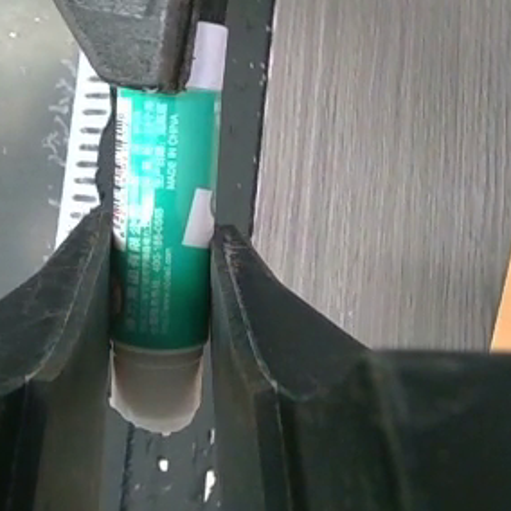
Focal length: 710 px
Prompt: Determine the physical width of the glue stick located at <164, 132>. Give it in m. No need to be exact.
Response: Just about 0.02 m.

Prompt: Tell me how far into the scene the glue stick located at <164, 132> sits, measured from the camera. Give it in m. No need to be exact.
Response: 0.12 m from the camera.

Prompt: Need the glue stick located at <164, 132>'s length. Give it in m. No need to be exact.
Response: 0.06 m.

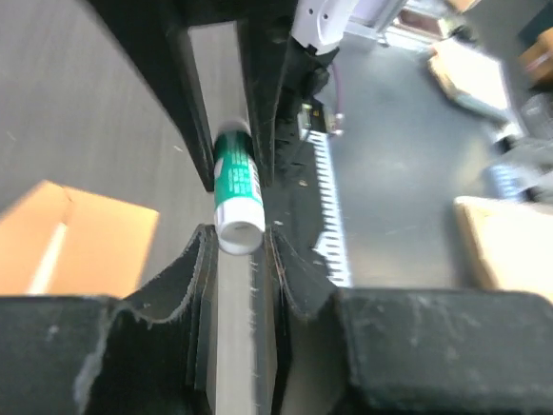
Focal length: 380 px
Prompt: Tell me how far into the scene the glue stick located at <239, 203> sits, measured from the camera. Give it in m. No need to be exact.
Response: 0.14 m from the camera.

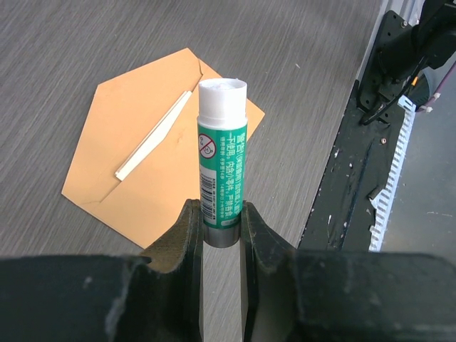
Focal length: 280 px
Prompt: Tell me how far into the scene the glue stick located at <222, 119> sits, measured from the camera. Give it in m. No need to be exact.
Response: 0.10 m from the camera.

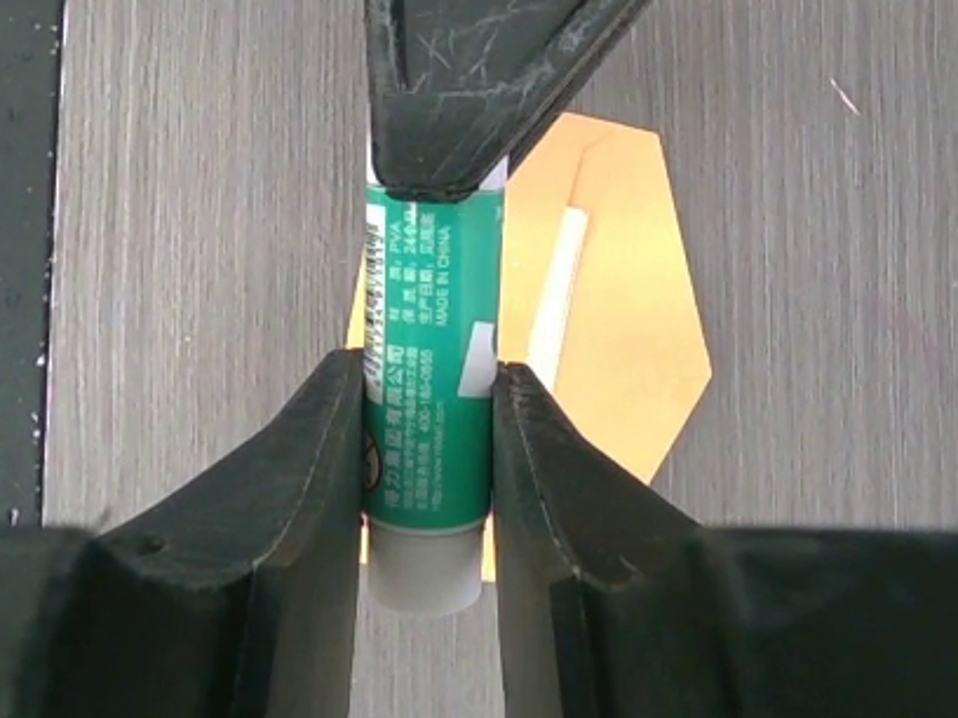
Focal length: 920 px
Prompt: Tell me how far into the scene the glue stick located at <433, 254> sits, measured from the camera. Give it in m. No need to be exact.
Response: 0.12 m from the camera.

